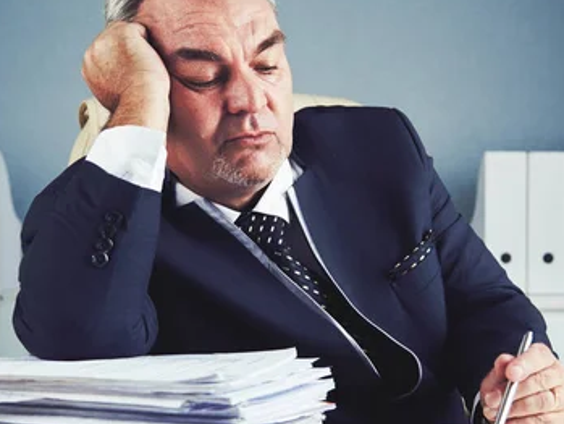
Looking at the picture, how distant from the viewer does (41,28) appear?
3290mm

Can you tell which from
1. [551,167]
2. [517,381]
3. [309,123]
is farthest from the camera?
[551,167]

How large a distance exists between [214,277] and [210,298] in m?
0.03

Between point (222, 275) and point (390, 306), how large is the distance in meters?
0.25

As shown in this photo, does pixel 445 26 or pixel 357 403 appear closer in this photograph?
pixel 357 403

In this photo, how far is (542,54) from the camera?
3.29 meters

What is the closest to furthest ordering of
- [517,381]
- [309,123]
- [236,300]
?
[517,381] → [236,300] → [309,123]

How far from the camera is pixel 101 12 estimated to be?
3270 mm

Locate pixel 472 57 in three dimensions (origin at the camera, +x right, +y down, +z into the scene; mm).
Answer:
(606, -490, 3297)

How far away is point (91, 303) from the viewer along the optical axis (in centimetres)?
117

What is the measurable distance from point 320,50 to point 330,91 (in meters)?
0.13

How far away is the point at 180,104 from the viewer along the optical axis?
144 centimetres

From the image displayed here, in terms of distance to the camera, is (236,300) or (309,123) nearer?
(236,300)

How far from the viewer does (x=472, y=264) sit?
1.59 metres

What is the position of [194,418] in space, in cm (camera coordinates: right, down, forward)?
(-7, 17, 83)

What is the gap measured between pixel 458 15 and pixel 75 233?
2.36m

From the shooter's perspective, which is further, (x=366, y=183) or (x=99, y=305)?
(x=366, y=183)

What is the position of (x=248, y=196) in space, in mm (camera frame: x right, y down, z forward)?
(-50, -22, 1504)

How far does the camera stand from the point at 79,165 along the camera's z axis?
122 centimetres

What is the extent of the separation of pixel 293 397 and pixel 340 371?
48cm

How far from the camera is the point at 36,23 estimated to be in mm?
3293

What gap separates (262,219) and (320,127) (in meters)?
0.25

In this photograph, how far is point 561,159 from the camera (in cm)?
287
